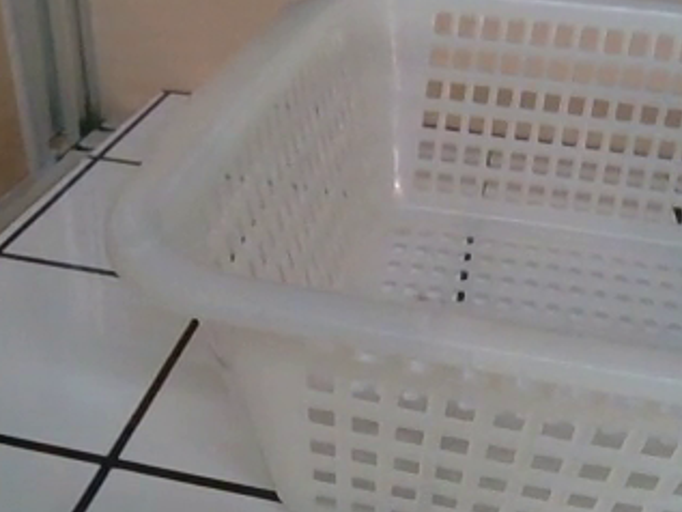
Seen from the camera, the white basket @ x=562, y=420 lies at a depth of 18.7 centimetres.
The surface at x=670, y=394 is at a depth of 15.6 centimetres.
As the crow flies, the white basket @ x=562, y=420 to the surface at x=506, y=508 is 4.5 centimetres.
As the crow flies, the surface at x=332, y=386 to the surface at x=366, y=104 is 21.5 centimetres.
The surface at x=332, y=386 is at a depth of 19.3 centimetres.
